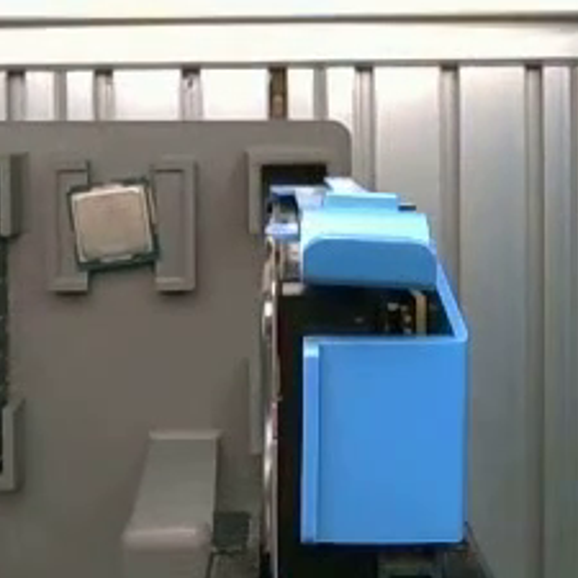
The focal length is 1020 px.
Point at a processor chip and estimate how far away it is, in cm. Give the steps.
Position in the image: (114, 217)
Edge pixels: (107, 183), (118, 264)
Size in the image = √((118 − 107)² + (264 − 183)²) = 82 px
Real size ≈ 3.6 cm
Distance = focal length × real size ÷ size in the image = 1020 × 3.6 ÷ 82 = 44.8 cm
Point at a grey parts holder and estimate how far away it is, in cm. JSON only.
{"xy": [62, 381], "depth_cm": 46.1}
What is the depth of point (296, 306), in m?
0.127
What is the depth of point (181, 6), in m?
0.465
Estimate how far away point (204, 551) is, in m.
0.327
